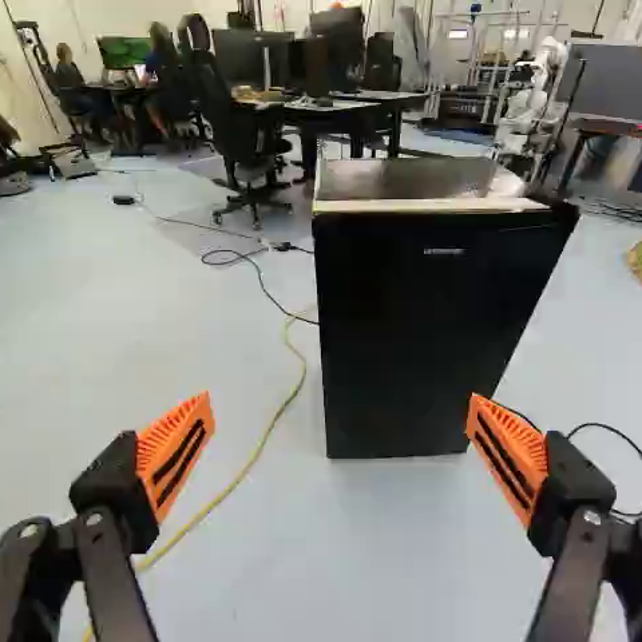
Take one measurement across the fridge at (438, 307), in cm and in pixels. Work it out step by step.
Real size ≈ 44.6 cm
Edges: (318, 309), (535, 306)
Apparent size = √((535 − 318)² + (309 − 306)²) = 217 px
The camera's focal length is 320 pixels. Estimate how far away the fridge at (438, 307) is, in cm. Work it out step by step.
Distance from the camera = focal length × real size / apparent size = 320 × 44.6 / 217 = 65.8 cm
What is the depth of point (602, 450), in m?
1.060
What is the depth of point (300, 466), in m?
1.000
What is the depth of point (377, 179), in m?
0.691
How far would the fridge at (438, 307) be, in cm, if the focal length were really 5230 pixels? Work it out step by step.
Distance from the camera = focal length × real size / apparent size = 5230 × 44.6 / 217 = 1074.9 cm
